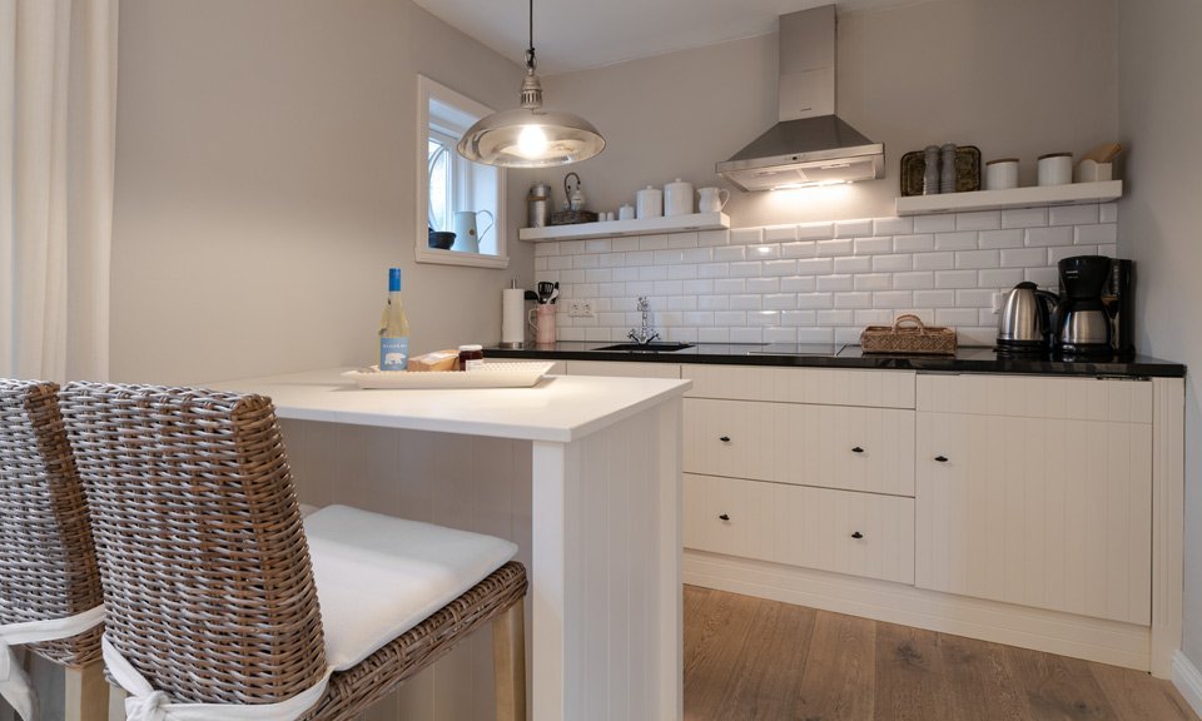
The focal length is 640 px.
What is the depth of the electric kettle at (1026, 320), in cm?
236.1
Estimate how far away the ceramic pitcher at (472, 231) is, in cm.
318.4
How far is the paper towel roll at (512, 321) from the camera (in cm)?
331.4
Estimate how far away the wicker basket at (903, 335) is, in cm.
243.6
